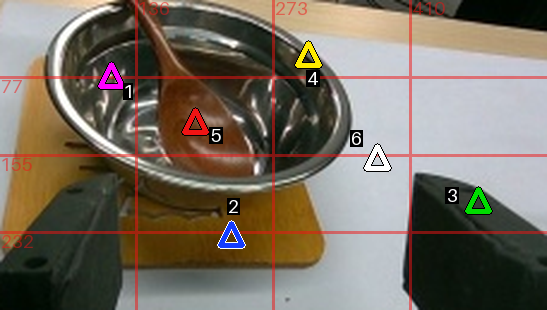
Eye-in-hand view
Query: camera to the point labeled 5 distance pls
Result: about 24 cm
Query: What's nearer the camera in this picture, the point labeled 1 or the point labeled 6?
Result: the point labeled 1
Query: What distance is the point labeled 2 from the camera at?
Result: about 23 cm
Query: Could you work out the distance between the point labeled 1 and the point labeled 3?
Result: about 20 cm
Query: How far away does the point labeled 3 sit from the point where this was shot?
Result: about 9 cm
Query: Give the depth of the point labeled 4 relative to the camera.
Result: about 27 cm
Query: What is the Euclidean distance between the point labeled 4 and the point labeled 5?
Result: about 7 cm
